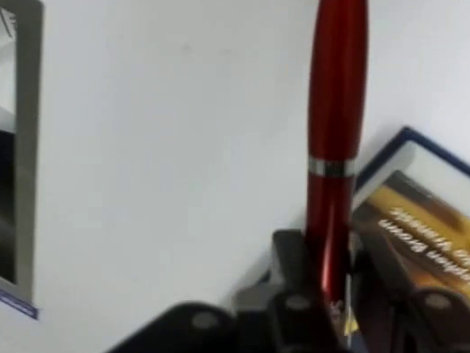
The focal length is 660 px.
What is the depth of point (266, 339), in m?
0.124
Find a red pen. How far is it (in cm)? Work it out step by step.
Location: (339, 57)
Edges: (309, 110), (363, 114)
Size in pixels = √((363 − 309)² + (114 − 110)²) = 54 px
Real size ≈ 1.2 cm
Depth = focal length × real size / size in pixels = 660 × 1.2 / 54 = 14.7 cm
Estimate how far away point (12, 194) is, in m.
0.580
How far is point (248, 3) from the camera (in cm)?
32.3
